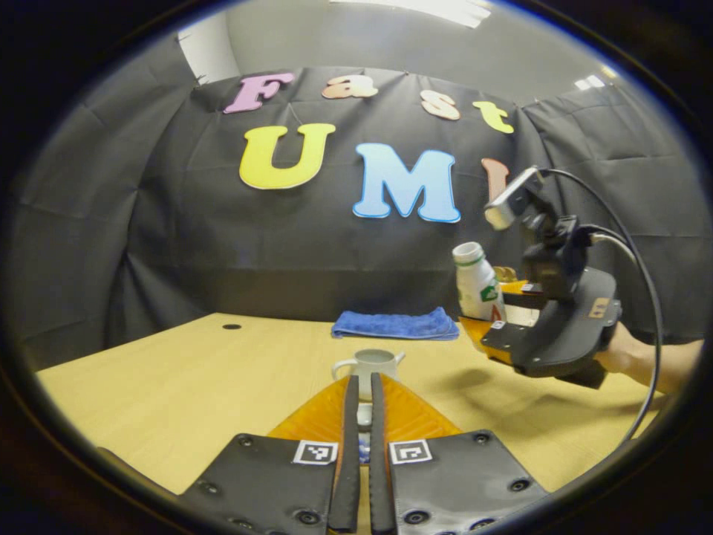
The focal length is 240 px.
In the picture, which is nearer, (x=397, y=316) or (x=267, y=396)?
(x=267, y=396)

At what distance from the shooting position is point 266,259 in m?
0.734

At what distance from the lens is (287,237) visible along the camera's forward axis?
74.0 centimetres

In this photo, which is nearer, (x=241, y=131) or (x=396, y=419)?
(x=396, y=419)

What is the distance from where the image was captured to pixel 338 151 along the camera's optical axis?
29.85 inches

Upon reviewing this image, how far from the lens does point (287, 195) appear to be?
74.4 centimetres

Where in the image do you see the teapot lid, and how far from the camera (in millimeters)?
(365, 415), 84 millimeters

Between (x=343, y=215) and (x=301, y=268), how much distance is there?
0.236 m

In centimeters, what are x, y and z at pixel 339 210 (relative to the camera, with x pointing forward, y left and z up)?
(75.0, 5.7, 21.0)

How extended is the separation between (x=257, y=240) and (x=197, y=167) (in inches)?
18.15

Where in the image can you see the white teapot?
[370, 364]

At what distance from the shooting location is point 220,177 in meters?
0.718

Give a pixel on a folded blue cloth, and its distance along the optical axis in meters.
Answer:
(396,325), 0.642 meters

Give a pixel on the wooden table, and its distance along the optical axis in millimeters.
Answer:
[195,380], 283 millimeters

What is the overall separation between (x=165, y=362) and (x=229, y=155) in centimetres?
81.7

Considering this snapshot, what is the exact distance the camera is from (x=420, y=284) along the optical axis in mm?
767

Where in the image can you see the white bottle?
(478, 287)

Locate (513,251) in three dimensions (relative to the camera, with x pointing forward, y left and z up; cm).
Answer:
(79.3, -62.1, 7.6)

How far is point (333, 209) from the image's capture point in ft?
2.461

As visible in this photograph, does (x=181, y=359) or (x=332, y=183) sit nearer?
(x=181, y=359)

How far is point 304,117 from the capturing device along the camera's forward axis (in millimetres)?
759

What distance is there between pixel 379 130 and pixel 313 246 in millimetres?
566
